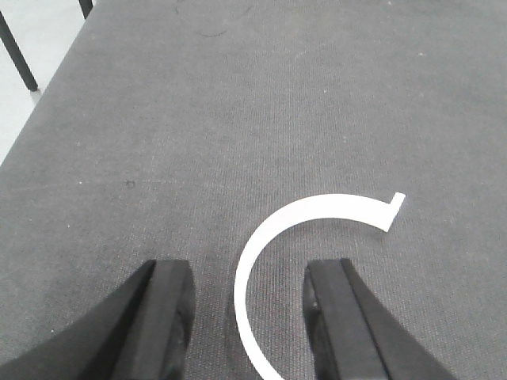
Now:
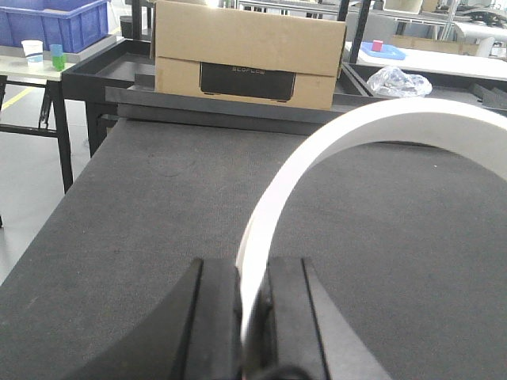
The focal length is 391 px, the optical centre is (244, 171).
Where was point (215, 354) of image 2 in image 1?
on the gripper
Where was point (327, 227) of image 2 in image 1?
[489, 129]
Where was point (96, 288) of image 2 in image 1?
[97, 259]
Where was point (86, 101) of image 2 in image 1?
out of view
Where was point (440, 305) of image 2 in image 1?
out of view
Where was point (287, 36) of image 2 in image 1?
out of view
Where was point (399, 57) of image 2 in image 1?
out of view
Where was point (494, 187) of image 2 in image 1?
out of view
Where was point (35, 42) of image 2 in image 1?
out of view
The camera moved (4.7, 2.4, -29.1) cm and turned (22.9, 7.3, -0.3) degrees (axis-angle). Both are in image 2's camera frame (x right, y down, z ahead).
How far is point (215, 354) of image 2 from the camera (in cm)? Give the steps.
Same point in image 1: it moves with the camera, so can't triangulate
Depth by eye: about 7.1 cm
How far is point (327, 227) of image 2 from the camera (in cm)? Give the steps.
Same point in image 1: (489, 129)
Lens distortion: small
Corrected for the turn = (489, 129) rotated by (-22.9, -7.3, 0.3) degrees = (431, 288)
Shift in x = 431 - 327 = 104 px
Pixels from centre = 431 - 244 = 187 px
Depth = (focal length * move right - pixels from centre * move ahead) / shift = (391 * 4.7 - 187 * (-29.1)) / 104 = (1837.7 - (-5441.7)) / 104 = 7279.4 / 104 = 70.0 cm
